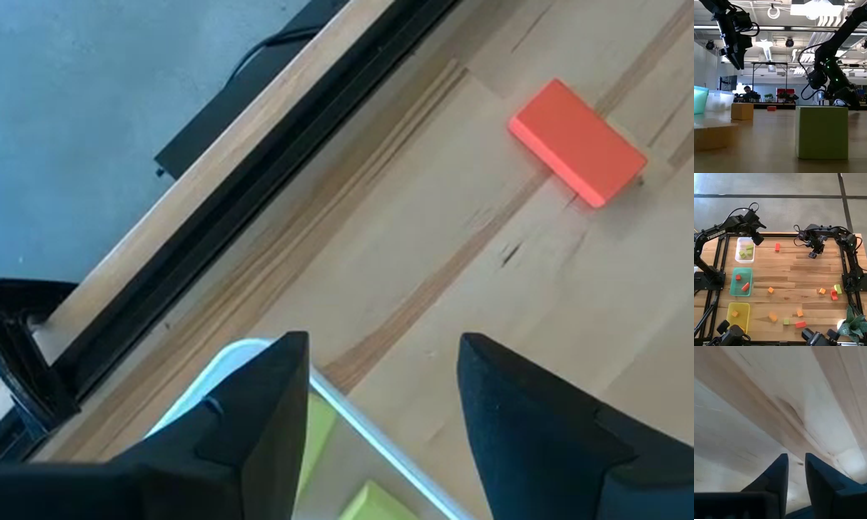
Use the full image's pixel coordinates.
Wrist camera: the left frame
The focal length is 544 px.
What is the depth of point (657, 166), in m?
0.269
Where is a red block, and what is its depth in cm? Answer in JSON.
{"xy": [577, 141], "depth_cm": 25.9}
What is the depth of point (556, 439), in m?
0.069
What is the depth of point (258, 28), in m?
1.209
